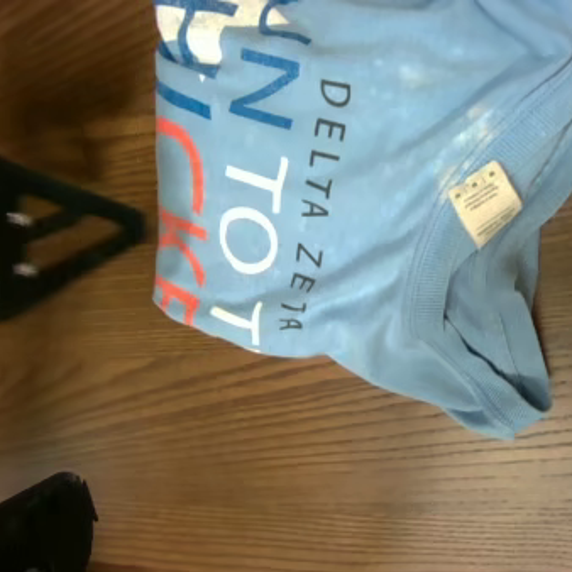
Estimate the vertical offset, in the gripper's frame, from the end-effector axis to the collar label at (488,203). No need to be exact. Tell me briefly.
3mm up.

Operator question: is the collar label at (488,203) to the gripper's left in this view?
no

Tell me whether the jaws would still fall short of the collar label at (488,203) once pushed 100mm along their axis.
yes

